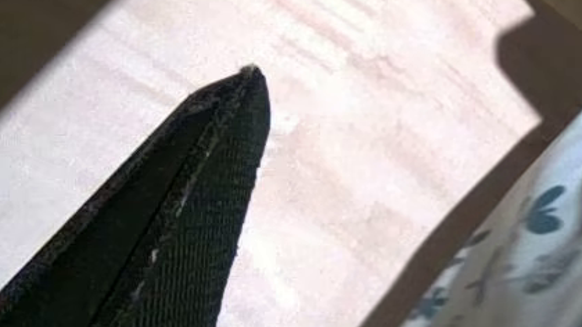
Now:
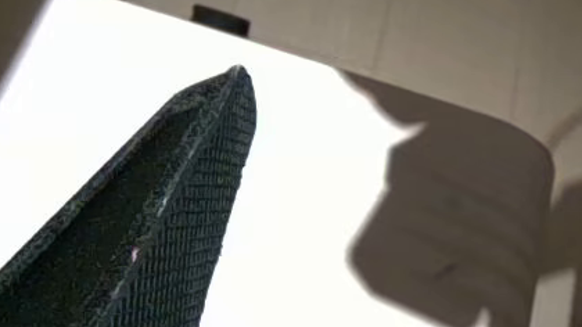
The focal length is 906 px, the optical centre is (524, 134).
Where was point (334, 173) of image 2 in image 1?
[471, 39]
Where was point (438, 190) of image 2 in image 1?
[546, 82]
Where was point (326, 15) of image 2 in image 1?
out of view
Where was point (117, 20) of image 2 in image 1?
out of view
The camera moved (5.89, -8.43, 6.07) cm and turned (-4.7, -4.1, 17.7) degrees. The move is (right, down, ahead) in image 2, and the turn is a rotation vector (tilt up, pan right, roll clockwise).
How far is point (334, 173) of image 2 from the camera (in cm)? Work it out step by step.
Same point in image 1: (471, 39)
Lens distortion: small
Without the rotation = (471, 39) rotated by (4.7, 4.1, -17.7) degrees = (497, -25)
Shift in y = -25 - 173 = -198 px
Pixels from centre = -25 - 134 = -159 px
Depth = (focal length * move down - pixels from centre * move ahead) / shift = (906 * (-8.43) - (-159) * 6.07) / (-198) = (-7637.58 - (-965.13)) / (-198) = -6672.45 / (-198) = 33.7 cm
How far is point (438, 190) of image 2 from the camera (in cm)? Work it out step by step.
Same point in image 1: (546, 82)
Lens distortion: small
Without the rotation = (546, 82) rotated by (4.7, 4.1, -17.7) degrees = (582, -7)
Shift in y = -7 - 190 = -197 px
Pixels from centre = -7 - 134 = -141 px
Depth = (focal length * move down - pixels from centre * move ahead) / shift = (906 * (-8.43) - (-141) * 6.07) / (-197) = (-7637.58 - (-855.87)) / (-197) = -6781.71 / (-197) = 34.4 cm
